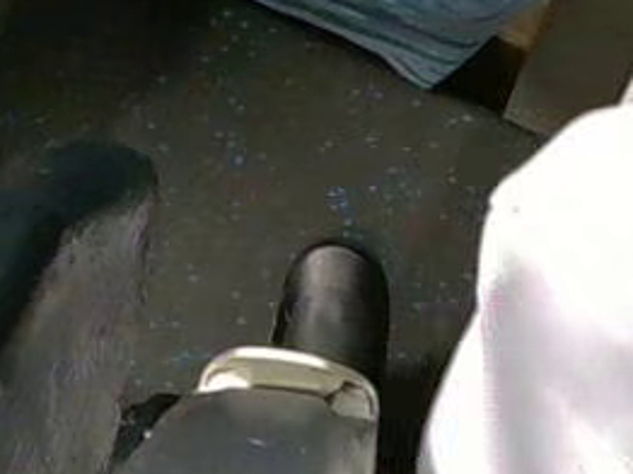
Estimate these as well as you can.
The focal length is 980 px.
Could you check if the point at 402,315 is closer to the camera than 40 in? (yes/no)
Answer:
Yes
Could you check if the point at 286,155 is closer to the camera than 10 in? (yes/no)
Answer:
No
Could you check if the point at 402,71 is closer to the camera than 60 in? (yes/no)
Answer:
Yes
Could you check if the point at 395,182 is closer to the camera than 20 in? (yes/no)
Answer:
No
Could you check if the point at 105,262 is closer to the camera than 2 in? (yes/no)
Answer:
No
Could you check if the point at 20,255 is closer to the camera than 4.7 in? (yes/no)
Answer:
Yes
